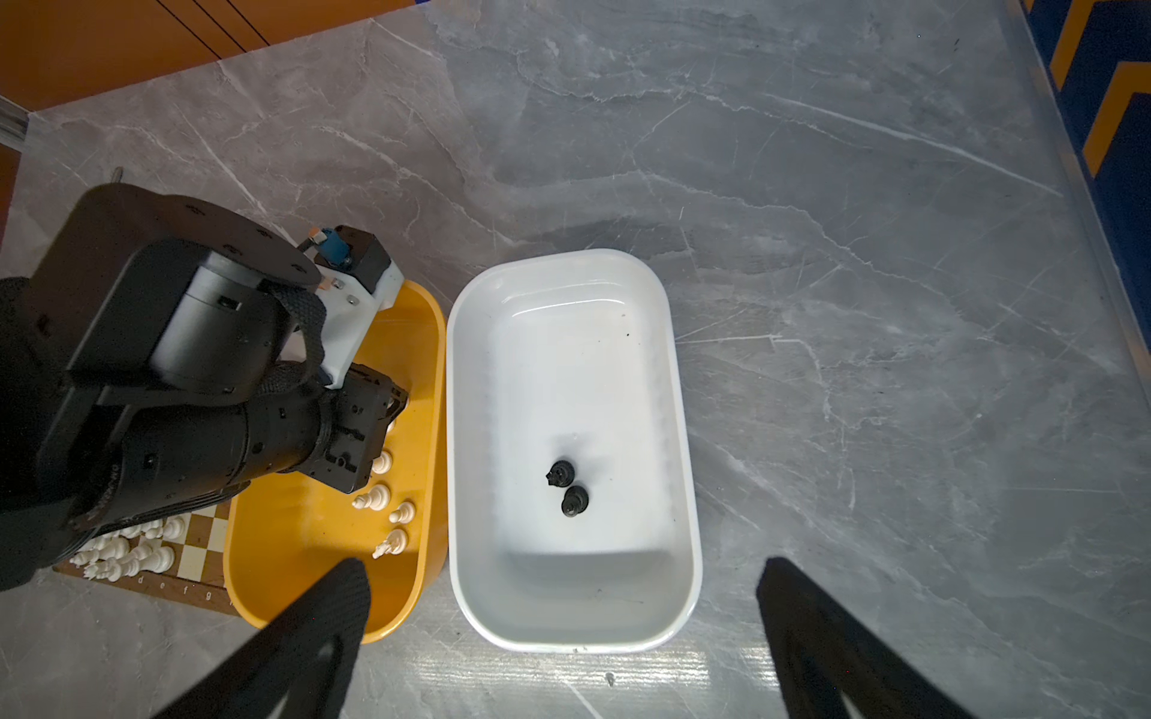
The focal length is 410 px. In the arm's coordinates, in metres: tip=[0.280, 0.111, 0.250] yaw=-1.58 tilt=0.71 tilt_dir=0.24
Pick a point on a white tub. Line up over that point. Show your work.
White tub: at (579, 373)
Where the gripper would land: (618, 480)
Gap right in the picture ~ -0.030 m
Gap up in the picture ~ 0.081 m
Picture right, in the arm's axes = (cos(yaw), sin(yaw)) = (cos(-1.58), sin(-1.58)) = (-0.009, -1.000)
Picture up, in the arm's axes = (-sin(yaw), cos(yaw)) = (1.000, -0.009)
Move = gap right * picture right + gap up * picture up = -0.030 * (-0.009, -1.000) + 0.081 * (1.000, -0.009) = (0.081, 0.029) m
Target = tip + move = (0.280, 0.111) + (0.081, 0.029) = (0.361, 0.140) m
Length of the move = sqrt(0.081**2 + 0.029**2) = 0.086 m
Lined up to begin with (within 0.02 m)? 0.086 >= 0.02, so no
